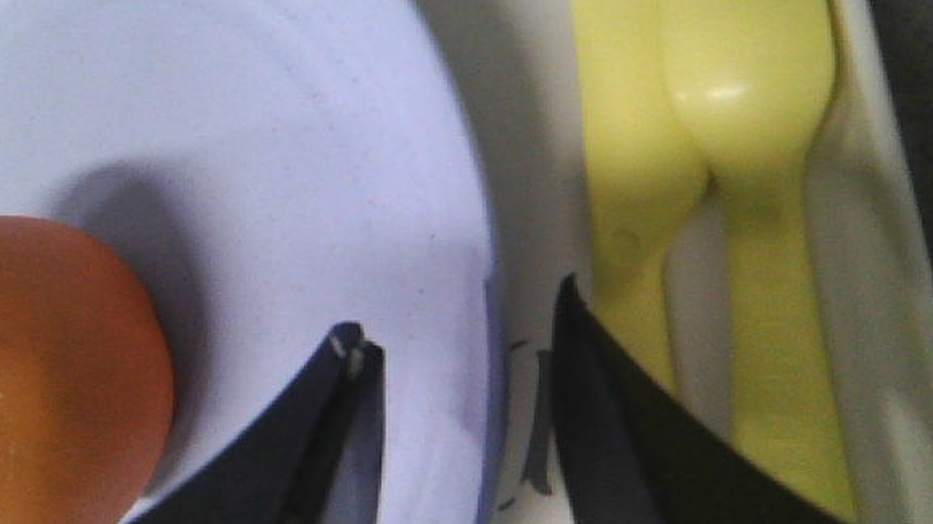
**Moving sideways at a steady speed, the plate at pixel x=192, y=73 would exit the picture slowest by heading which way, right or left?**
right

**Which side of the photo is the plate at pixel x=192, y=73 on, left or right?**
left

